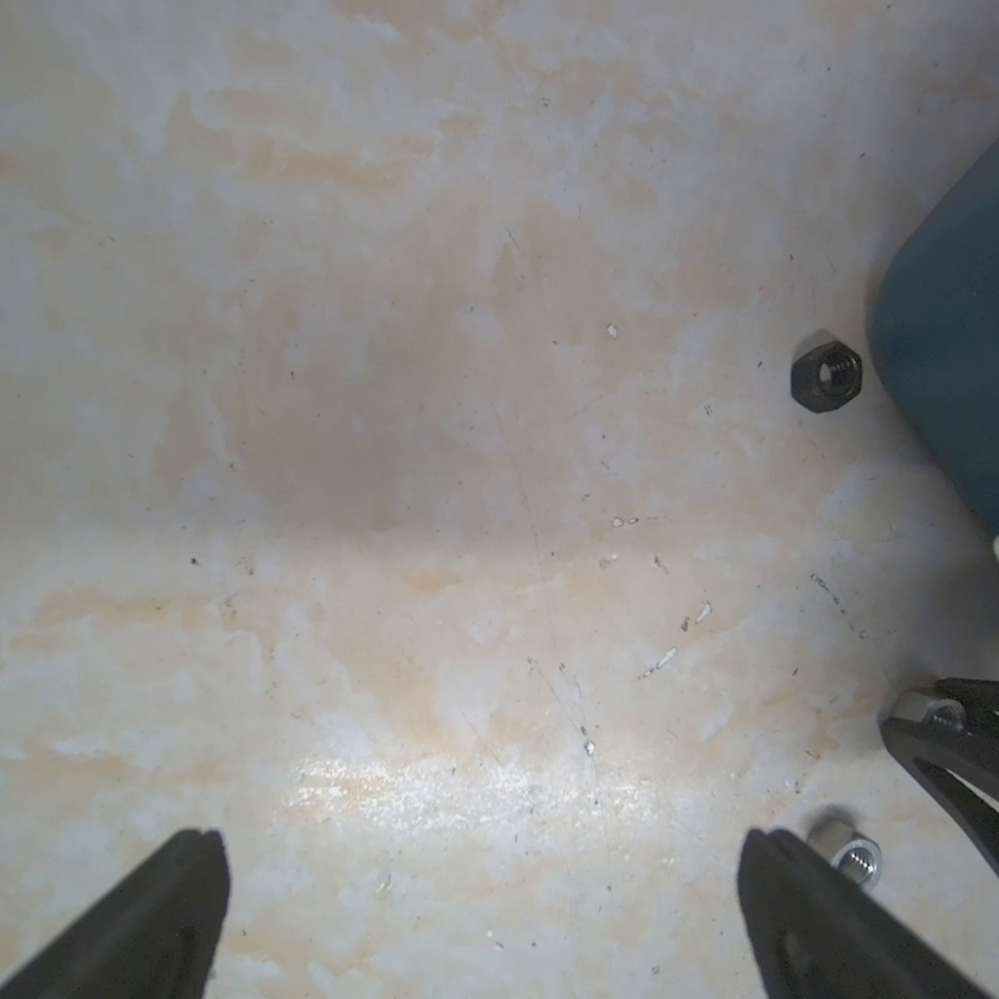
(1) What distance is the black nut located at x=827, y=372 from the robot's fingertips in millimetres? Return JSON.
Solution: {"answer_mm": 206}
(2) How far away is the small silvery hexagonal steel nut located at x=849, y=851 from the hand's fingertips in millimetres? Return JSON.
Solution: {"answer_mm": 200}
